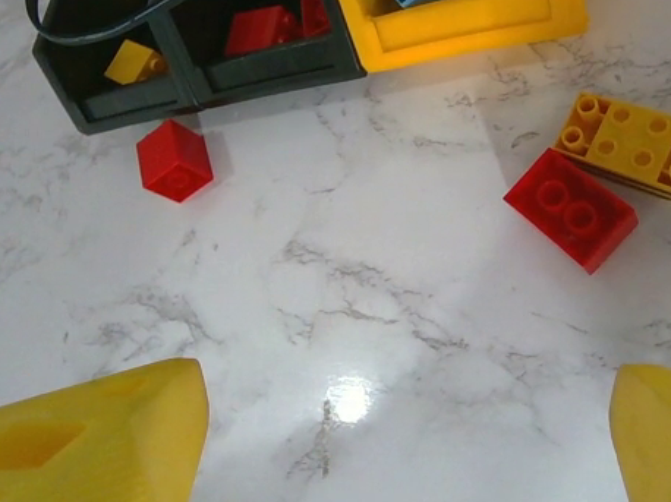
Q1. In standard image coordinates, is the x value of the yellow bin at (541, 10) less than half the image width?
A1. no

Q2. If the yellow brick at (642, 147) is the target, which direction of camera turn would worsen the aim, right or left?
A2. left

